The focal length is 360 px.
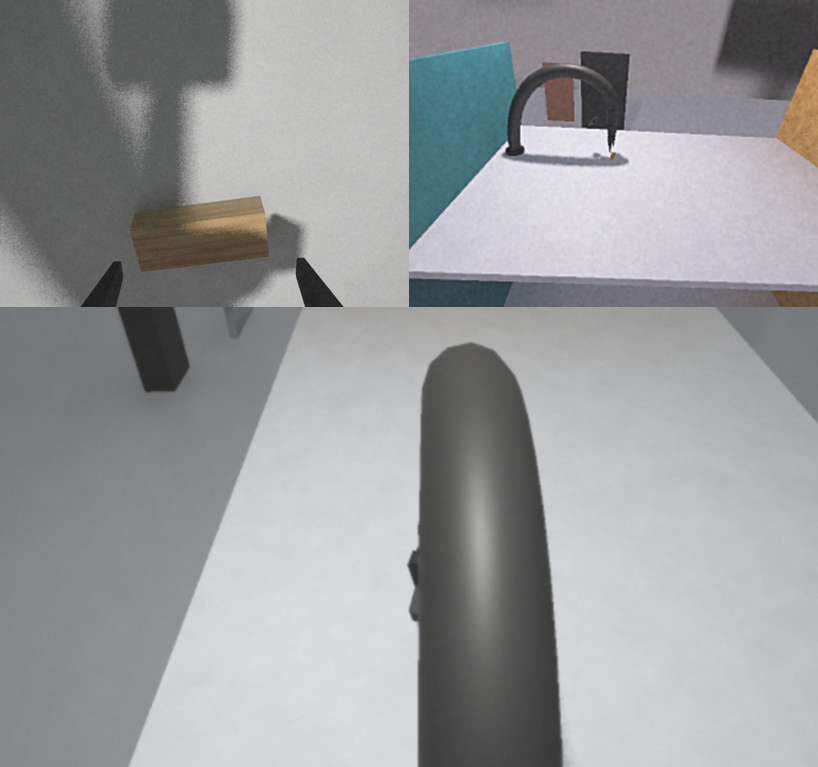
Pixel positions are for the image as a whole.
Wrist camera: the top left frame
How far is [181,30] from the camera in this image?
136 millimetres

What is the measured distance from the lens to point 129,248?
0.575 feet

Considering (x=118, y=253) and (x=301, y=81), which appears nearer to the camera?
(x=301, y=81)

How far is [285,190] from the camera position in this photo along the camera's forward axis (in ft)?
0.535

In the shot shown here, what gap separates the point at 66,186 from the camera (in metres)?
0.162

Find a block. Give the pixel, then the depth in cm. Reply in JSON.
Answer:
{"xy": [200, 234], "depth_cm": 15.5}

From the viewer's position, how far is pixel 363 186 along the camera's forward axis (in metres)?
0.162

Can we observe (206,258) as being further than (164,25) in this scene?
Yes

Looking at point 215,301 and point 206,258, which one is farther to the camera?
point 215,301

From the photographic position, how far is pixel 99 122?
15.0 centimetres

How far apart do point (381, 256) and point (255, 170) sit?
8.0 cm

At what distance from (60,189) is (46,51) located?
6.0 centimetres

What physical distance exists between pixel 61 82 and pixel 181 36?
5.1 cm

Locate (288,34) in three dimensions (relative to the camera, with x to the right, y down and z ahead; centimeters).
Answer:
(3.2, -4.5, 13.7)

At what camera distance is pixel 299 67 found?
141 mm

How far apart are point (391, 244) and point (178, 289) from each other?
107 millimetres

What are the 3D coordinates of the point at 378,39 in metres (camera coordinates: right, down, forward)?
(0.066, -0.043, 0.137)

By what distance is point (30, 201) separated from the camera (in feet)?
0.540
